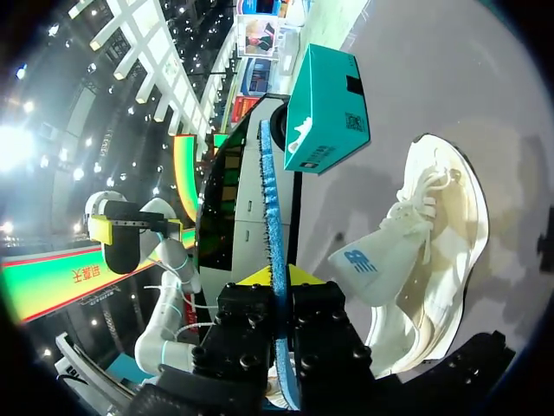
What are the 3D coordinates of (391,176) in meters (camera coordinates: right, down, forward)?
(0.205, -0.042, 0.287)

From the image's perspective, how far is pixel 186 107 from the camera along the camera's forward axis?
6105 mm

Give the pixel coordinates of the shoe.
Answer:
[437, 225]

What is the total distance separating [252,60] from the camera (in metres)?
5.827

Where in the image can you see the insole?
[270, 209]

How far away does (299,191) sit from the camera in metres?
2.703

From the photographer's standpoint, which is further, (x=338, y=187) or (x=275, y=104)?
(x=275, y=104)

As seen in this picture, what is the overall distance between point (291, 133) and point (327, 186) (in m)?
0.277

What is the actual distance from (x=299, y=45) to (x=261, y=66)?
2411 mm

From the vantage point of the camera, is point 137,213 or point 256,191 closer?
point 137,213

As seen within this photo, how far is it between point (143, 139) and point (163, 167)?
1.435 metres

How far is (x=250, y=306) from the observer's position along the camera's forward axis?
0.239 ft

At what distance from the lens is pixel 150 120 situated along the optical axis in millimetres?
4679

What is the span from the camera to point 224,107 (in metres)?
6.530

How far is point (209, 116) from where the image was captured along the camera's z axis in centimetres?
647.8

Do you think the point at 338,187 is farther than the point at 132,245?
Yes

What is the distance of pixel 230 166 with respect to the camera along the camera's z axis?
8.492 feet

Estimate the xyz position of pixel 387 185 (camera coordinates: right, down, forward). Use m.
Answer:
(0.202, -0.027, 0.299)

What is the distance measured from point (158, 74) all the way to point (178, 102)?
5.107 ft
